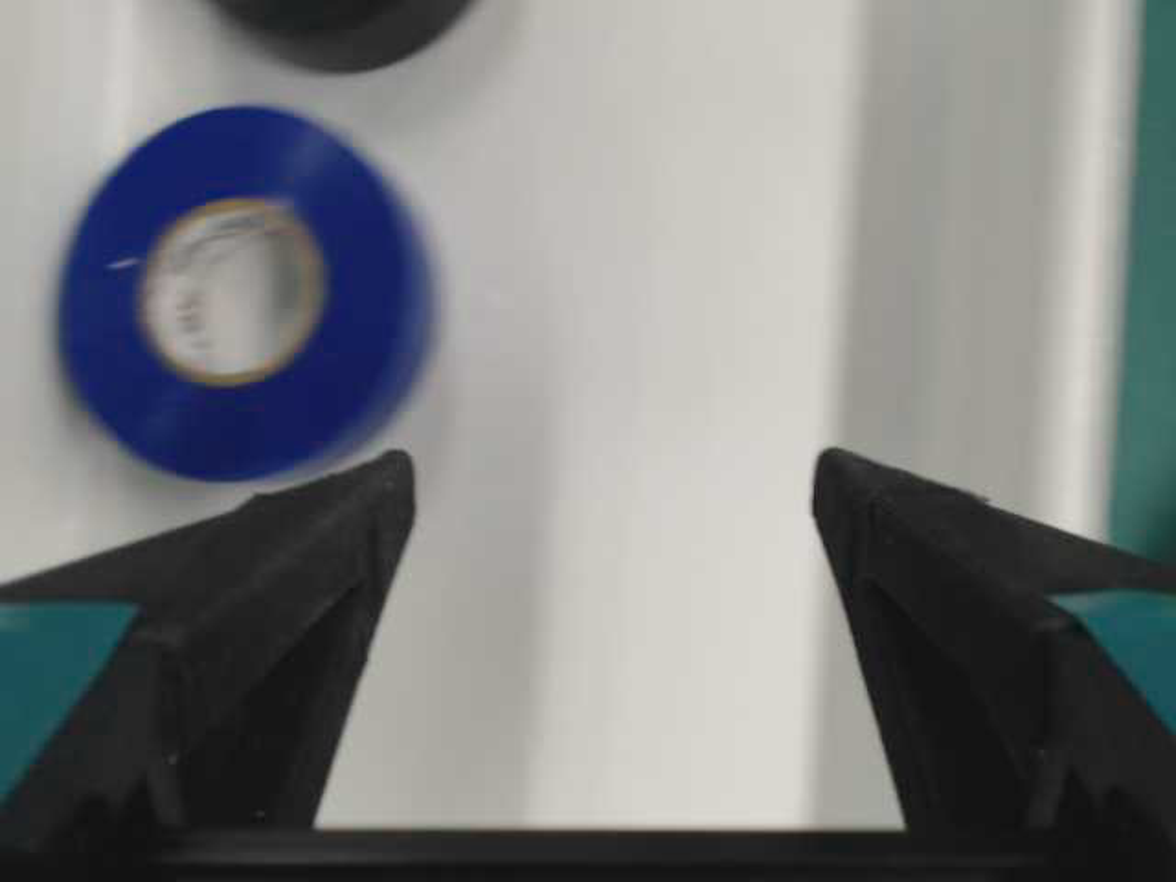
Would you mind estimating how wide the blue roll seen at 234,179 is?
1: 7.2 centimetres 2: 10.3 centimetres
Answer: 1
How far from the camera would you say the blue roll seen at 234,179 is?
1: 10.9 centimetres 2: 5.2 centimetres 3: 23.0 centimetres
Answer: 3
